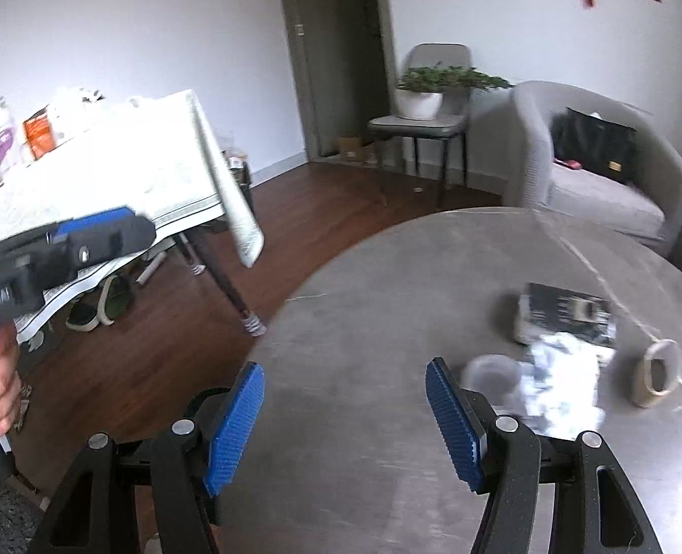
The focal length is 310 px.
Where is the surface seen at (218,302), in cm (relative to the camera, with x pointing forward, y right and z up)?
(110.3, -45.9, -9.5)

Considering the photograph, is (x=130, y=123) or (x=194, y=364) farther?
(x=194, y=364)

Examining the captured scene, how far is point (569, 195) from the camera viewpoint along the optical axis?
2.396 ft

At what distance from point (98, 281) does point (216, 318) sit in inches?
22.55

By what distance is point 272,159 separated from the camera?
2155 millimetres

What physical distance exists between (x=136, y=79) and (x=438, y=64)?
1598 millimetres

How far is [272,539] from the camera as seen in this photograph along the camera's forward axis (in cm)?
10.9

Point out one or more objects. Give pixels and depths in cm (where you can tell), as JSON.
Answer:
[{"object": "tape ring", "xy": [490, 374]}, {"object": "round table", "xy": [371, 346], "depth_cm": 20.4}]

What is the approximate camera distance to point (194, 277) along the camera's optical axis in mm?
1262

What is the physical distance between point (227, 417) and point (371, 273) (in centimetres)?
20.0

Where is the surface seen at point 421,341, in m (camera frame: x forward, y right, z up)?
(0.201, 0.054, -0.043)

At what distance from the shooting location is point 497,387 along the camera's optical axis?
0.160 metres

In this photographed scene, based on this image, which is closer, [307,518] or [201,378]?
[307,518]

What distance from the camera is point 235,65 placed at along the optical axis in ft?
5.273

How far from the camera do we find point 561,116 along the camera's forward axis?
2.970ft

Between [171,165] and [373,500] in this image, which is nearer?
[373,500]

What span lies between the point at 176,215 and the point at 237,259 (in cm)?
76.4

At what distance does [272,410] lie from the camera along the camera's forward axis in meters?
0.173
